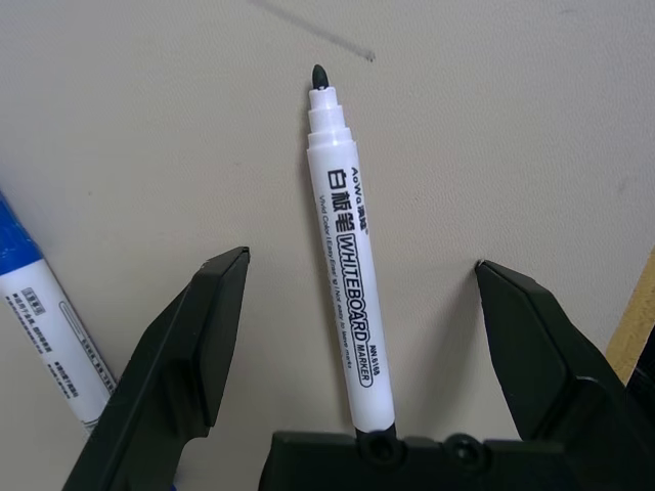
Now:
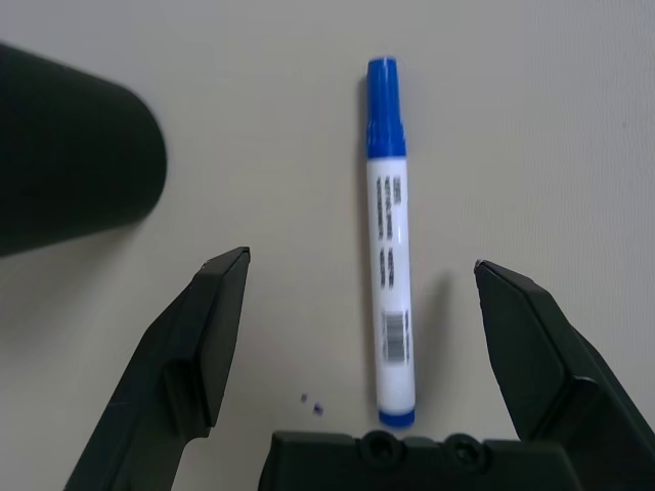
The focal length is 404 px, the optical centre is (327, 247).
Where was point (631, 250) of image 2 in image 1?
[303, 279]
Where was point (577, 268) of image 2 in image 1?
[266, 310]
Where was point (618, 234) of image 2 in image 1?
[286, 269]
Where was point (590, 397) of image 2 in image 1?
on the gripper
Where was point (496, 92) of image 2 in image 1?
[113, 168]
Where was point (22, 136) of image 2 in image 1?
out of view
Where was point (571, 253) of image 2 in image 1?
[254, 299]
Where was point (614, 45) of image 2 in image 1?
[198, 95]
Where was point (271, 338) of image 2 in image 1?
[19, 473]
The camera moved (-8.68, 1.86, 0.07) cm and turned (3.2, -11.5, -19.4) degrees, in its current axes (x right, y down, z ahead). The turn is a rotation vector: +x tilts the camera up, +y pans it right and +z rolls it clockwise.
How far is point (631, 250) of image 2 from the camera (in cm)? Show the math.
Same point in image 1: (303, 279)
Lens distortion: small
Without the rotation = (303, 279) rotated by (-3.2, 11.5, 19.4) degrees = (370, 306)
Disparity in x = 370 − 631 = -261 px
Pixels from centre = 370 − 327 = 43 px
Depth = (focal length × move right − pixels from centre × move ahead) ÷ disparity = (404 × (-8.68) − 43 × 0.07) ÷ (-261) = (-3506.72 − 3.01) ÷ (-261) = -3509.73 ÷ (-261) = 13.4 cm
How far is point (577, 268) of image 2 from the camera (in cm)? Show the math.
Same point in image 1: (266, 310)
Lens distortion: small
Without the rotation = (266, 310) rotated by (-3.2, 11.5, 19.4) degrees = (325, 322)
Disparity in x = 325 − 577 = -252 px
Pixels from centre = 325 − 327 = -2 px
Depth = (focal length × move right − pixels from centre × move ahead) ÷ disparity = (404 × (-8.68) − (-2) × 0.07) ÷ (-252) = (-3506.72 − (-0.14)) ÷ (-252) = -3506.58 ÷ (-252) = 13.9 cm
